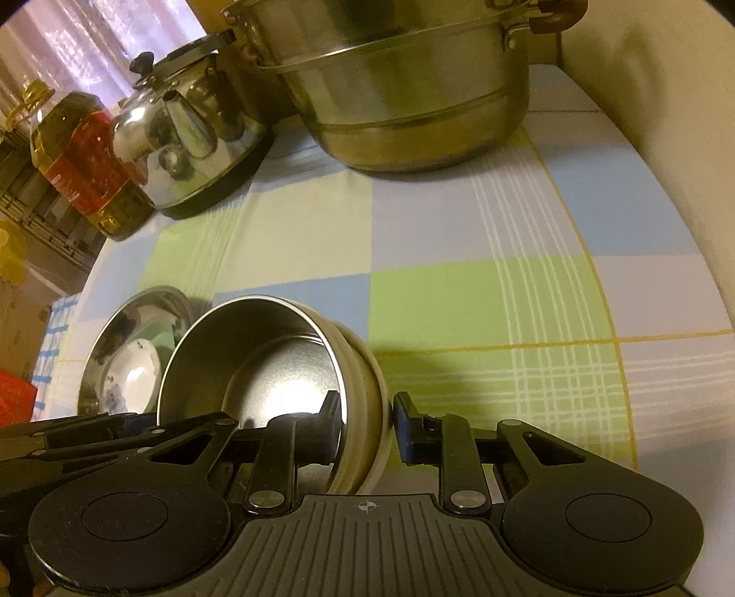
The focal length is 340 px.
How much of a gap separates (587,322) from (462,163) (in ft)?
0.650

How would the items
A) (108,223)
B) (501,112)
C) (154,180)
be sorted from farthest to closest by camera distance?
1. (108,223)
2. (154,180)
3. (501,112)

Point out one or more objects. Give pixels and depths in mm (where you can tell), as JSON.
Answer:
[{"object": "steel bowl", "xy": [257, 358], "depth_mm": 173}, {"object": "oil bottle", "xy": [78, 156]}]

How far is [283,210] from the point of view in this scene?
36.5 cm

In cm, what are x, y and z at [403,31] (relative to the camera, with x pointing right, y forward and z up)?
(2.7, 18.0, 20.3)

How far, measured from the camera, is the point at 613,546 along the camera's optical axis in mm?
37

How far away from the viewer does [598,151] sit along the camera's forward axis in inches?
10.34

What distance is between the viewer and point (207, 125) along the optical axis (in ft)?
1.078

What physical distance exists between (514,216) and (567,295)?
85mm

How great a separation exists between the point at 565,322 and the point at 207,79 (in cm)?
47.2

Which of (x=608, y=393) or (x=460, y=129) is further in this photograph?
(x=460, y=129)

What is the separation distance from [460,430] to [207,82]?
0.465 m

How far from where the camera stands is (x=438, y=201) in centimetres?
29.4

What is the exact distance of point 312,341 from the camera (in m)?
0.166

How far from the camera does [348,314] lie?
26.8cm

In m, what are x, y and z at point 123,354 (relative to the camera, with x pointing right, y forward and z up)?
(-0.277, 0.322, -0.041)

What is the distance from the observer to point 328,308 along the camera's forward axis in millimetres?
278

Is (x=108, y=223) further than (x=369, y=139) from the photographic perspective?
Yes
